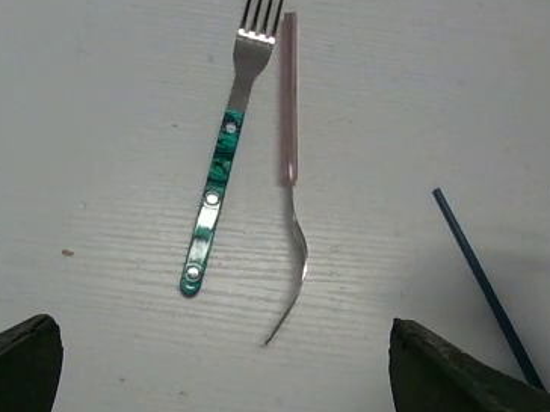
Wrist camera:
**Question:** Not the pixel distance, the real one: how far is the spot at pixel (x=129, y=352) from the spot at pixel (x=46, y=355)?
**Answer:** The distance is about 7.8 inches.

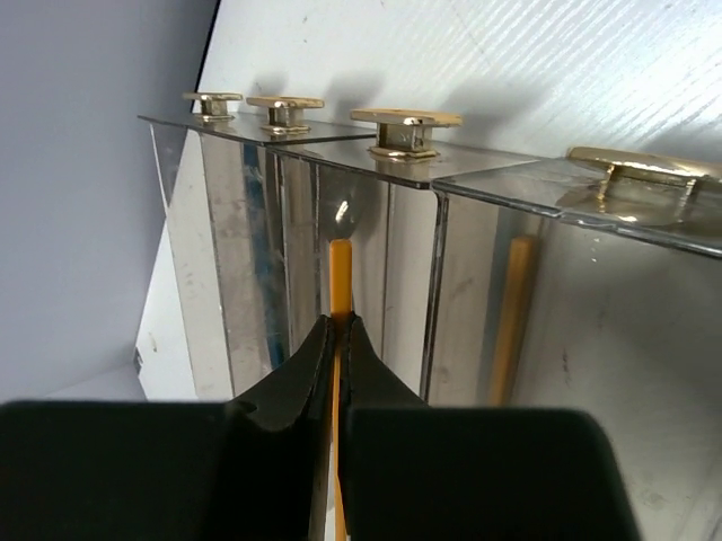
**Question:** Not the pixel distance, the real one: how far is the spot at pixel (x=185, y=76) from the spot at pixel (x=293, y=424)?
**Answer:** The distance is about 14.9 inches.

